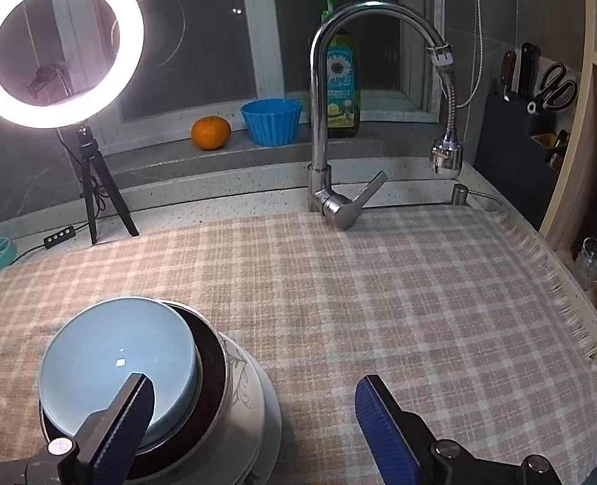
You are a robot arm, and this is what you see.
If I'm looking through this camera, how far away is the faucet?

In camera coordinates, the faucet has a depth of 0.439 m.

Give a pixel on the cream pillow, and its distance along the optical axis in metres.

This image doesn't seem to have a cream pillow in it.

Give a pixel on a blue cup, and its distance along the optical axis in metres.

(271, 122), 0.568 m

